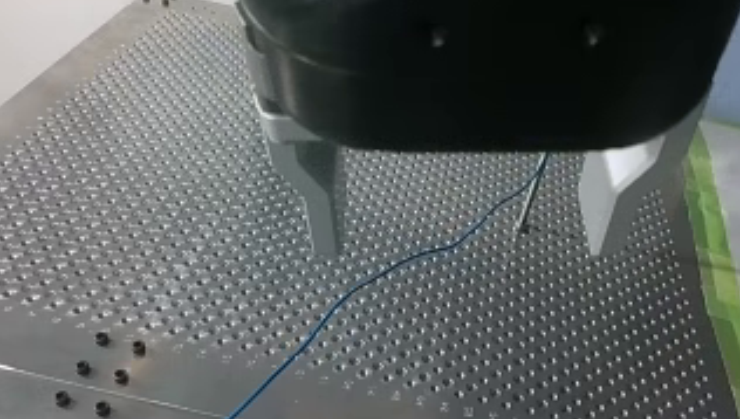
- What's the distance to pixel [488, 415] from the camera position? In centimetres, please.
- 56.7 centimetres
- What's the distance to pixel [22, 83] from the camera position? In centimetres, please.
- 187.6 centimetres
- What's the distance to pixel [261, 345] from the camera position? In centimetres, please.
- 59.4 centimetres
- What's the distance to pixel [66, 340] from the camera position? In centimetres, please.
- 57.3 centimetres
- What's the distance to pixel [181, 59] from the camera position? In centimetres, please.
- 95.9 centimetres
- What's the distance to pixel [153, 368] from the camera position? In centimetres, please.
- 56.3 centimetres
